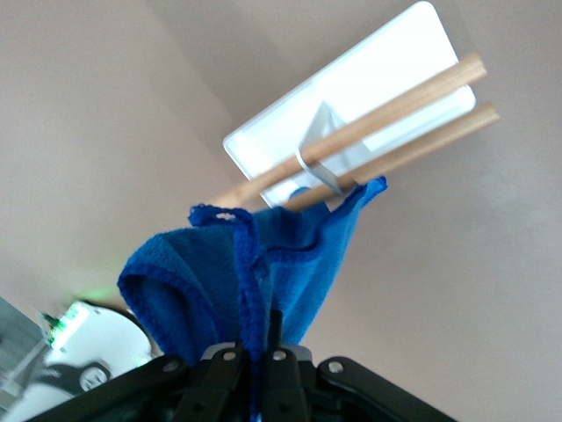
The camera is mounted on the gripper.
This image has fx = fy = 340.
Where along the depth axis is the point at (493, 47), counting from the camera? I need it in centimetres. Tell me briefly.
About 30 centimeters.

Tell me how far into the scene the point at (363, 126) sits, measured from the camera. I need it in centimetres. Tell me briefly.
Estimated at 22 centimeters.

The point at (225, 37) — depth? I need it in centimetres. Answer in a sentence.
That's 33 centimeters.

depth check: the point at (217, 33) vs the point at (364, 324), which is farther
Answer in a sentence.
My answer is the point at (364, 324).

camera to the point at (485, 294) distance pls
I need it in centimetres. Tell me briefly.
44 centimeters, roughly.

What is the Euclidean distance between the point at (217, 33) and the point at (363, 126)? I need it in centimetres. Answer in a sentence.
It comes to 20 centimeters.

